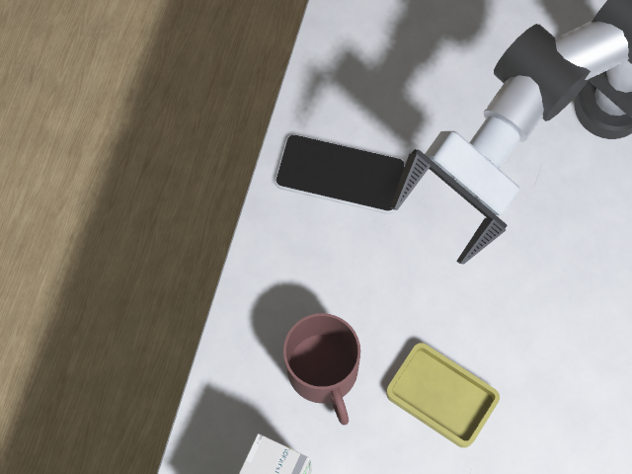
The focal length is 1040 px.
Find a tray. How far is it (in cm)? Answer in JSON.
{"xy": [442, 395], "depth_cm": 123.2}
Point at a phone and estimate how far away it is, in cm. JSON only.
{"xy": [339, 173], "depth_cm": 131.3}
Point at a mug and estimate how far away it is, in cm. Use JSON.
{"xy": [323, 359], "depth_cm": 124.5}
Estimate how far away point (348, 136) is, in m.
1.337
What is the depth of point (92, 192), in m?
1.969
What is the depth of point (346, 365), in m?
1.243
